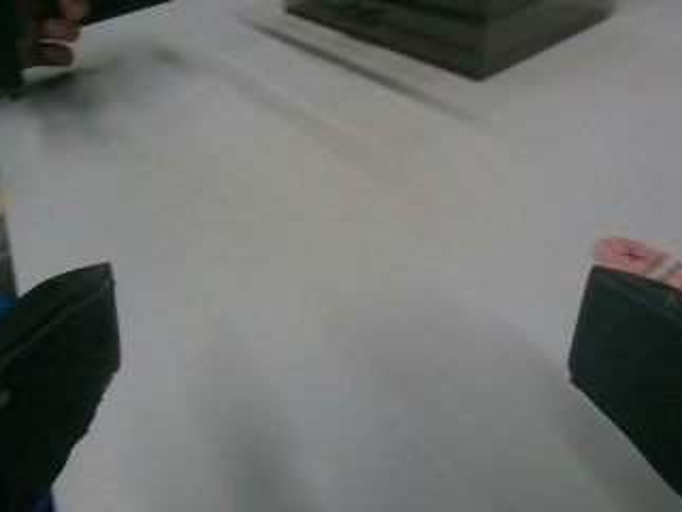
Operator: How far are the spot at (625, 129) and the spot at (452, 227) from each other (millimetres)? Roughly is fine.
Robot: approx. 116 mm
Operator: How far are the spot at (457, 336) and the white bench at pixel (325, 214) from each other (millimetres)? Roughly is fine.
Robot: approx. 86 mm
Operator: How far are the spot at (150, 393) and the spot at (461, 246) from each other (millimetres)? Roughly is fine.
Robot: approx. 135 mm
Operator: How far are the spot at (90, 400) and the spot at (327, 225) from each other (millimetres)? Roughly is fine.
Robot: approx. 149 mm
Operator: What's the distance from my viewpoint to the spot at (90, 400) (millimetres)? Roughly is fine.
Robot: approx. 75 mm
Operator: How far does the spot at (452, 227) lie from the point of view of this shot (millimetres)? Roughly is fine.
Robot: approx. 207 mm
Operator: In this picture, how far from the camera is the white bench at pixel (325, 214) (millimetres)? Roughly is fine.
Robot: approx. 220 mm
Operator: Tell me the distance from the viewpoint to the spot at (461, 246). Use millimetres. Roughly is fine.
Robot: approx. 198 mm
